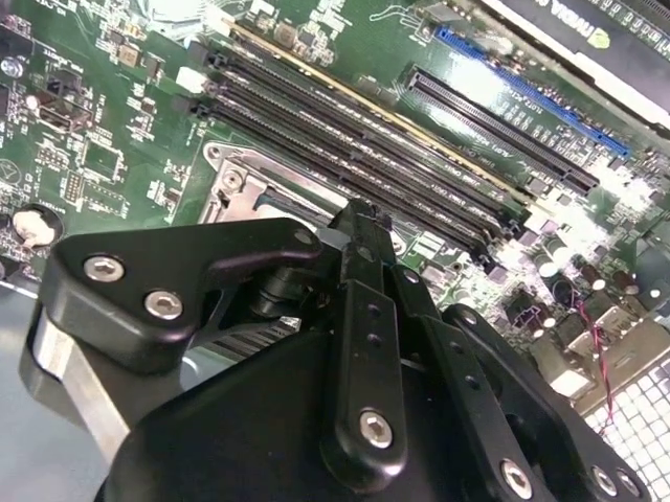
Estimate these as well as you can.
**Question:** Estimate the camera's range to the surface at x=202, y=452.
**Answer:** 5.5 centimeters

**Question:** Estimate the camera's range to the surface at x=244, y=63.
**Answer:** 15.9 centimeters

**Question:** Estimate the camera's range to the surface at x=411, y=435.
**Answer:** 7.3 centimeters

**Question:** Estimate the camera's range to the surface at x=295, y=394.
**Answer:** 7.0 centimeters

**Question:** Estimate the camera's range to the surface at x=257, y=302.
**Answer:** 10.5 centimeters

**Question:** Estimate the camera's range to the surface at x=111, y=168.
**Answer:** 19.0 centimeters

